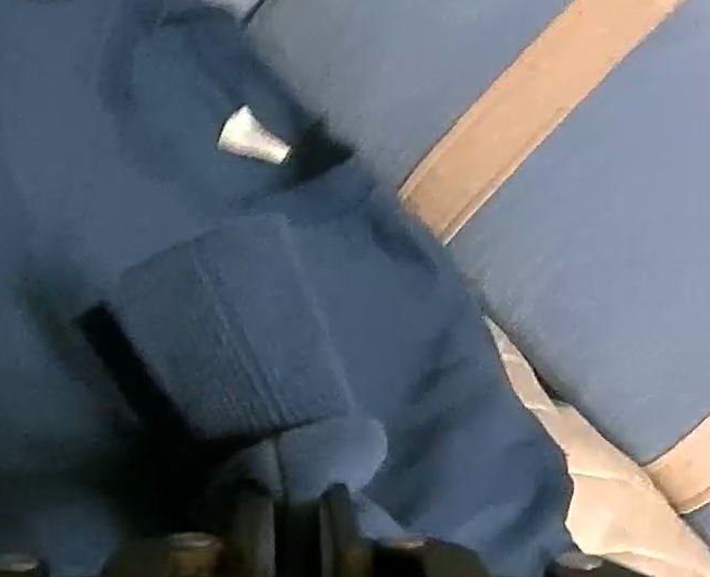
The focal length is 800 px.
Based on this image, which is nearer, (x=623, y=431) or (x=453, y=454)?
(x=453, y=454)

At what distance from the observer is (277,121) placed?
0.458 metres

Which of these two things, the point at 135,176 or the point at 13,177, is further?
the point at 135,176

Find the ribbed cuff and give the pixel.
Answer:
(228, 326)

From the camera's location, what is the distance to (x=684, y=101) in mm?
415

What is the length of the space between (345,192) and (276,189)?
38 mm

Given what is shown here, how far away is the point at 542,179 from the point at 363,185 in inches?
4.17

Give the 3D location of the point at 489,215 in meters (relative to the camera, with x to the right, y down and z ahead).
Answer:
(0.076, -0.042, 0.457)

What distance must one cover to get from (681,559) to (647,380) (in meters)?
0.101

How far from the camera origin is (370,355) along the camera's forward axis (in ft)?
1.241

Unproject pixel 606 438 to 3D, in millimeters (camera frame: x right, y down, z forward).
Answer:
(147, 86, 454)

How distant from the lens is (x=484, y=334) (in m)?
0.414

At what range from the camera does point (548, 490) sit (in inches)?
13.23

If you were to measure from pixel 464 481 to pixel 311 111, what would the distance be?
10.50 inches

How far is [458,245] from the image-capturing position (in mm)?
469

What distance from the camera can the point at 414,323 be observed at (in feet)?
1.322

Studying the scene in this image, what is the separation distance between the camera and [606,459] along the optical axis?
1.366 ft

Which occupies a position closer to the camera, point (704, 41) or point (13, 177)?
point (13, 177)
